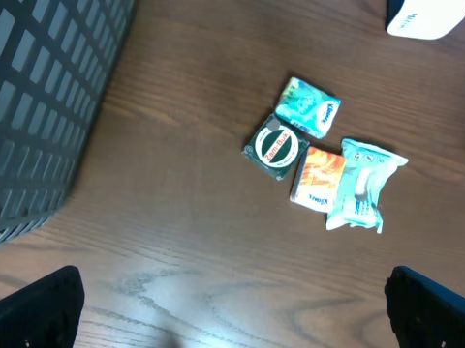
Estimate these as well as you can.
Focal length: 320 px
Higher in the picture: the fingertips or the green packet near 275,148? The green packet near 275,148.
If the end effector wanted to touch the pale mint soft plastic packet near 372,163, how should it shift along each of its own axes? 18.1 cm right, 9.3 cm down, 29.8 cm forward.
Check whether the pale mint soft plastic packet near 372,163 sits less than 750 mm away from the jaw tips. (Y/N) Y
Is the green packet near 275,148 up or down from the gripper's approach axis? Down.
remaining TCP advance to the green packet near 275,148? 30.3 cm forward.
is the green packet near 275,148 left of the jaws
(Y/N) N
